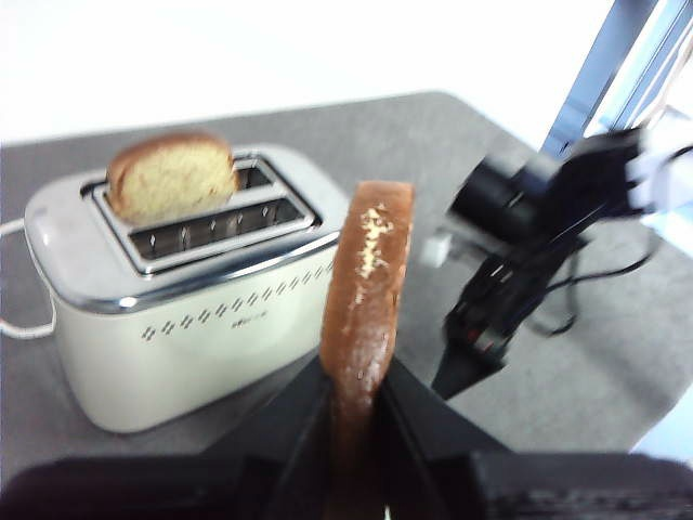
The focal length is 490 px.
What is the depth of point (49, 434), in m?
0.428
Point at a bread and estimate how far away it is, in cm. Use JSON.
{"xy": [174, 176], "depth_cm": 40.4}
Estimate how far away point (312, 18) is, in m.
0.879
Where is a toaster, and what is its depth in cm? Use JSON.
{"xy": [179, 311], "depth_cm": 35.4}
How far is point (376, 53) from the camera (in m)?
1.019
